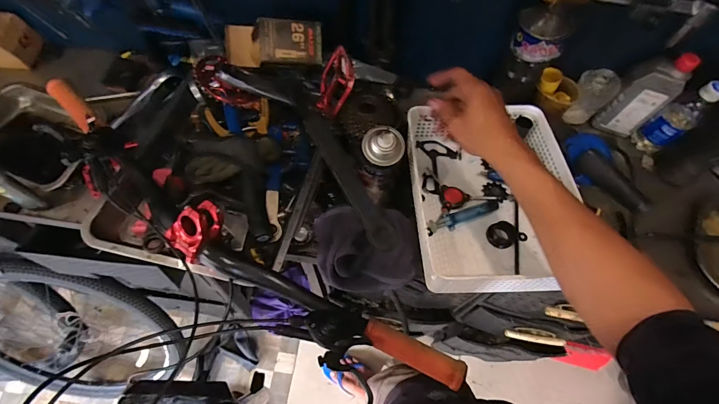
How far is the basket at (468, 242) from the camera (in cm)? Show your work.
Opposite edges: (509, 105), (509, 292)
Real size: about 31.9 cm
Size in pixels = 292 - 105 = 187 px
Focal length: about 350 px
Depth = focal length * real size / size in pixels = 350 * 31.9 / 187 = 59.7 cm
